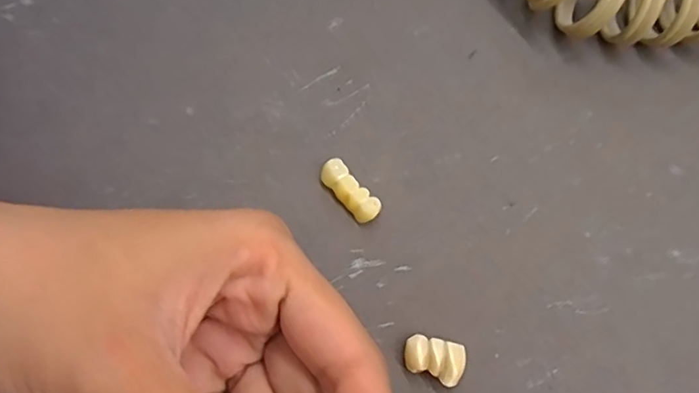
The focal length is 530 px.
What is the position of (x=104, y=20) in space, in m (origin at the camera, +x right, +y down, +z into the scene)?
(-0.108, -0.078, 0.232)

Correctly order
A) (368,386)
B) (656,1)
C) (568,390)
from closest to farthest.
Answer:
(368,386) → (568,390) → (656,1)

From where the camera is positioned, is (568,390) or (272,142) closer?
(568,390)

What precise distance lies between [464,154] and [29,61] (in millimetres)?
189

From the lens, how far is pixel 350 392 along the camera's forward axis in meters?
0.123

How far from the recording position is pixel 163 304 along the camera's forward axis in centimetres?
12.4

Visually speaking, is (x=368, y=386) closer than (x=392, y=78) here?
Yes

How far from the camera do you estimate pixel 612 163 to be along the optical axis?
209 mm

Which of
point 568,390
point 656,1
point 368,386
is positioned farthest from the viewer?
point 656,1

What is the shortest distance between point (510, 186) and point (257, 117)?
0.106m

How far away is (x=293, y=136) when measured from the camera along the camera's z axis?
0.214m

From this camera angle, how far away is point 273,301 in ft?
0.432

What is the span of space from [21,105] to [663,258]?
0.856 feet

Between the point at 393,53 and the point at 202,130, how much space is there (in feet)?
0.290

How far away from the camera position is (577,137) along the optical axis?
215 mm

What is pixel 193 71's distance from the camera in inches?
8.85

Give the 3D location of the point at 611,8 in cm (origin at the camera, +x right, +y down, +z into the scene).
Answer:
(10.4, -7.4, 20.8)

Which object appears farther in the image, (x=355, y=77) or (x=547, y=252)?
(x=355, y=77)

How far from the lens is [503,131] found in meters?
0.217

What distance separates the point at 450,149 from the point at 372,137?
3.2 centimetres

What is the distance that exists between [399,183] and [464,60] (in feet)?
0.215

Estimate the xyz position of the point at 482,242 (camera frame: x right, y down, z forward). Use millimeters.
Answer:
(49, 17, 195)

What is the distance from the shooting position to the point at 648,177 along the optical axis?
208 mm
